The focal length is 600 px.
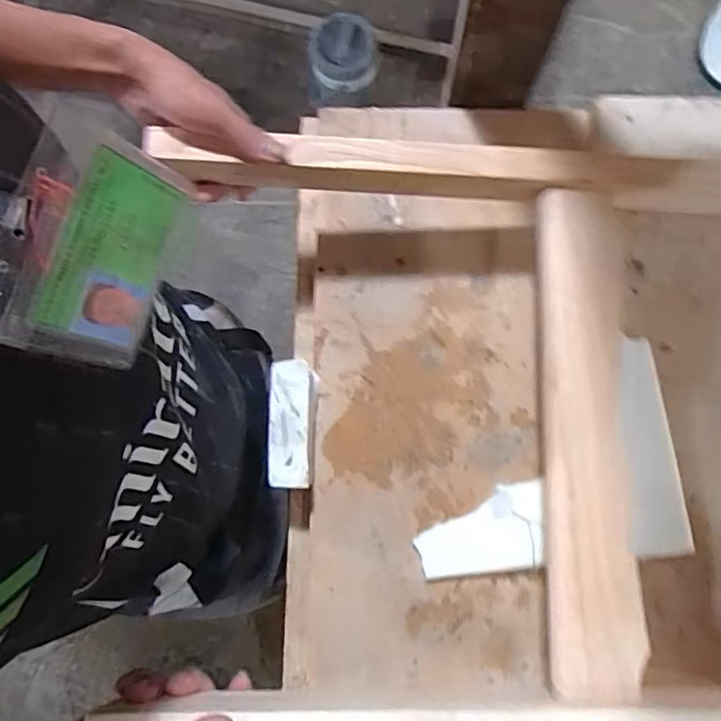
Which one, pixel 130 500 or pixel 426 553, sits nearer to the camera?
pixel 130 500

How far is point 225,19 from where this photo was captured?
1.610m

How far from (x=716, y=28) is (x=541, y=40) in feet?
4.574

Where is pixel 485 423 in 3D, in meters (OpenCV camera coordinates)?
(0.131, 0.065, 0.625)

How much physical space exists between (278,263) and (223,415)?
106.4cm

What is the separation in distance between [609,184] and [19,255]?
1.609 ft

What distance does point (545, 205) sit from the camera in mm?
555

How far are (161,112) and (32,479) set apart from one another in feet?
1.107

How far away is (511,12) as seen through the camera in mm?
583

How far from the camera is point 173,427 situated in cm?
42.2

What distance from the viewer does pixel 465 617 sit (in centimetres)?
59.6

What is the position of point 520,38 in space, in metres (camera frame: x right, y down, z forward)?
(0.169, -0.340, 0.622)

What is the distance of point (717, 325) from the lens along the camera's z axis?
61.1 cm

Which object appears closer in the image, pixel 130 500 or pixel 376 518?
pixel 130 500

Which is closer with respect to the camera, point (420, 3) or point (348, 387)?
point (348, 387)

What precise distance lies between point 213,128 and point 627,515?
0.480 metres

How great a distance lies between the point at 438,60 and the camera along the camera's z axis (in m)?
1.589

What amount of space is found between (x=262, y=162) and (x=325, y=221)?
18.9cm

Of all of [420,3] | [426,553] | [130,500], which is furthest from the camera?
[420,3]

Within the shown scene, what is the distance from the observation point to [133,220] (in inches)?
11.45

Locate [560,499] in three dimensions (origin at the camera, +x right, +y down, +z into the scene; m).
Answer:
(0.175, 0.121, 0.519)

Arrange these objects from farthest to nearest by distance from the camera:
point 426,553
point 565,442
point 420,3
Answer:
1. point 420,3
2. point 426,553
3. point 565,442

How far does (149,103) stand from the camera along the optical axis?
49.8cm
